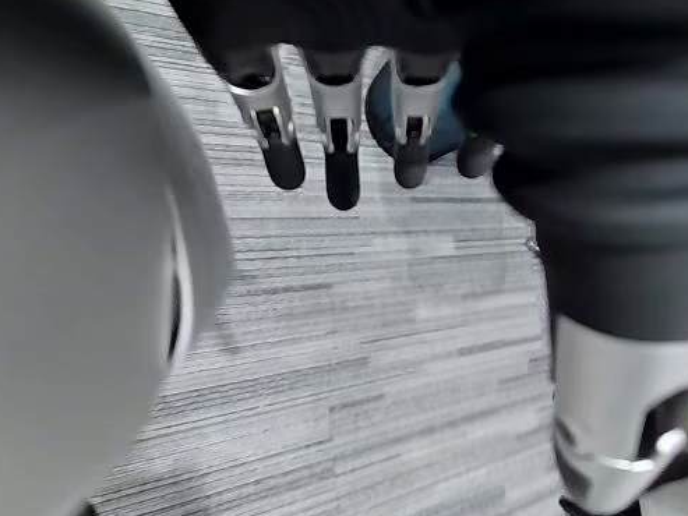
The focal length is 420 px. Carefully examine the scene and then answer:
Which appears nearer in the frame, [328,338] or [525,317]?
[328,338]

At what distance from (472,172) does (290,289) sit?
48.9 centimetres

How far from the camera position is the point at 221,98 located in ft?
2.083

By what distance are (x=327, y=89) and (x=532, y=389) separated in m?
0.809

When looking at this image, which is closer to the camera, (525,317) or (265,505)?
(265,505)

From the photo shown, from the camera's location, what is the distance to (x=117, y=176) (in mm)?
125

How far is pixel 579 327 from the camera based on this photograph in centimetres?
6.2

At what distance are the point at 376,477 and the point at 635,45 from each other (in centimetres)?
69.8

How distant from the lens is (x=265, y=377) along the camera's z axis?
1.955ft

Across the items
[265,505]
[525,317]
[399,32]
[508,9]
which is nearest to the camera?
[508,9]

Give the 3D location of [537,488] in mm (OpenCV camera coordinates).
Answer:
(368, 438, 754)

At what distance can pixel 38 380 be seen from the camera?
0.356ft

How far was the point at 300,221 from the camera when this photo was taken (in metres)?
0.651

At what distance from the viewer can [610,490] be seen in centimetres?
7.6

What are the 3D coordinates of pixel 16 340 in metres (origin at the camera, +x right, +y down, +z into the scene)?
(-0.074, 0.019, 0.104)

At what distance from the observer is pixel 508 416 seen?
0.751 m

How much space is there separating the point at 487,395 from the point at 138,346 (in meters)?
0.721

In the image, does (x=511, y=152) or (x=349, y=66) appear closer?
(x=511, y=152)

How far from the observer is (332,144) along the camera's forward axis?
15.9cm

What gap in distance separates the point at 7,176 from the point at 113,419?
7.6 cm

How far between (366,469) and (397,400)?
0.111 m

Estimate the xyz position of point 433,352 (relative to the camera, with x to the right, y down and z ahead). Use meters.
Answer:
(0.156, 0.162, 0.708)

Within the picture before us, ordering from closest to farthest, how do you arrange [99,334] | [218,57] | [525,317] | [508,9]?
[508,9] < [218,57] < [99,334] < [525,317]
